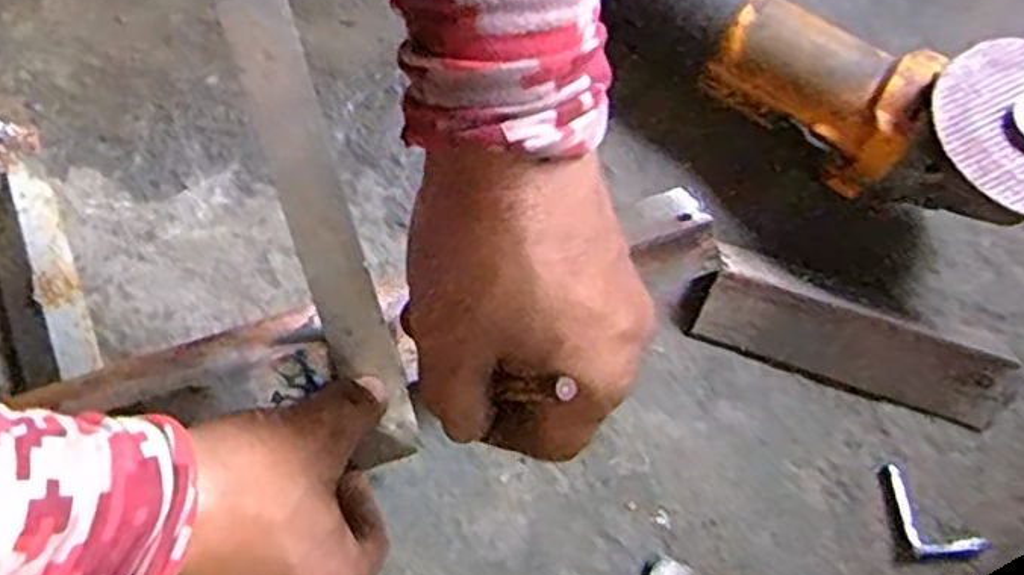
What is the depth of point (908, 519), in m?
0.405
